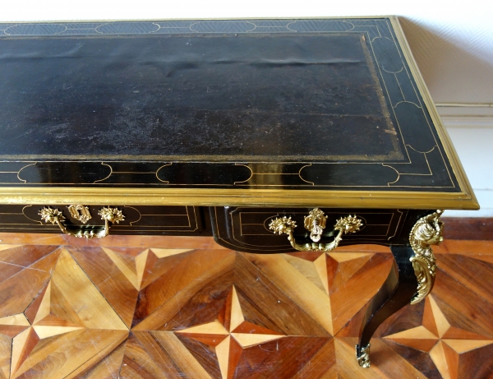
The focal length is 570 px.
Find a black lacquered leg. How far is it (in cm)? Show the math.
Location: (388, 299)
Edges: (358, 362), (412, 249)
Size in pixels = sqrt((412 - 358)^2 + (362 - 249)^2) = 125 px
Physical size: about 31.8 cm
Distance = focal length * physical size / size in pixels = 570 * 31.8 / 125 = 145.0 cm
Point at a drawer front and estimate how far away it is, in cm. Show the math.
Location: (266, 241)
Edges: (214, 228), (401, 224)
Size in pixels = sqrt((401 - 214)^2 + (228 - 224)^2) = 187 px
Physical size: about 43.9 cm
Distance = focal length * physical size / size in pixels = 570 * 43.9 / 187 = 133.8 cm
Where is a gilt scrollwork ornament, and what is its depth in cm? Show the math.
Location: (425, 252)
Edges: (420, 301), (429, 214)
Size in pixels = sqrt((429 - 420)^2 + (301 - 214)^2) = 87 px
Physical size: about 20.2 cm
Distance = focal length * physical size / size in pixels = 570 * 20.2 / 87 = 132.3 cm
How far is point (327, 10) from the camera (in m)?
1.772
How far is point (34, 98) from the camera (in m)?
1.485
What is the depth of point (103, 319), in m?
1.958
